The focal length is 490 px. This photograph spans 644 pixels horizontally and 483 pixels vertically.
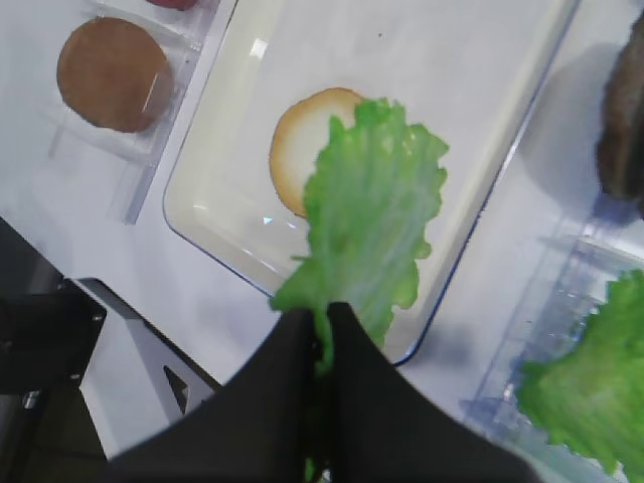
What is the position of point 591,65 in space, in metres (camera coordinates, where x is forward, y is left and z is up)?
(0.282, -0.152, 0.091)

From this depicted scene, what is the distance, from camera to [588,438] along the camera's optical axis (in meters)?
0.23

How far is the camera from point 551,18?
0.29m

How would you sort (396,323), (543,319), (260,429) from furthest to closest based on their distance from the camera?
(396,323)
(543,319)
(260,429)

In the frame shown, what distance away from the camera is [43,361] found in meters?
0.48

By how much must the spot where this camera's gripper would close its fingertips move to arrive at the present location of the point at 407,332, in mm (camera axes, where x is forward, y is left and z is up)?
(196, -54, -44)

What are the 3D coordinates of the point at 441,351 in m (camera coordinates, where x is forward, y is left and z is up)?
(0.310, -0.073, -0.079)

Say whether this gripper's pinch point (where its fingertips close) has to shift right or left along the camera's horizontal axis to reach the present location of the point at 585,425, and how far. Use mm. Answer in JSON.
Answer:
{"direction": "right", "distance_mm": 120}

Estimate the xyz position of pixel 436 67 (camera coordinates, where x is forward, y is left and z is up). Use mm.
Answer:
(327, -74, 105)

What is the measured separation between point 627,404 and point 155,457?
20.0cm

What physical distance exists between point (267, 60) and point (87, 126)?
251mm

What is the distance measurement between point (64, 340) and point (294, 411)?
49.8 cm

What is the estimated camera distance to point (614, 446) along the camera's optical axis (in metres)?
0.22

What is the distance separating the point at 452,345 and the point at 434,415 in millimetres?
249

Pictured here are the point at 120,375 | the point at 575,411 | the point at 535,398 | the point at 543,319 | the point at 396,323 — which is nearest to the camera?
the point at 575,411

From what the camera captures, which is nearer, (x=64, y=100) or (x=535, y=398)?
(x=535, y=398)

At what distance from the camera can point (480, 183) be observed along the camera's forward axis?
0.30 meters

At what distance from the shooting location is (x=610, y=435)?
21.5 centimetres

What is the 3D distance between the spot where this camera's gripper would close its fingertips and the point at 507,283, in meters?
0.20

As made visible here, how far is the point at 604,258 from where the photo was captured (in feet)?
0.88

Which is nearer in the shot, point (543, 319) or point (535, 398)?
point (535, 398)

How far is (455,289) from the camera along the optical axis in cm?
31.0

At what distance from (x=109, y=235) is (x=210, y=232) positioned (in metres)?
0.14

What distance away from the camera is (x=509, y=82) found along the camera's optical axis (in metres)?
0.30

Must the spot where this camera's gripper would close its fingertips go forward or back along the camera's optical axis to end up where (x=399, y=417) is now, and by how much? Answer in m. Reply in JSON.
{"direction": "back", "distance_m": 0.053}

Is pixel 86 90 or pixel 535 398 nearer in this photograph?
pixel 535 398

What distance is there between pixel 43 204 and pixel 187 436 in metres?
0.59
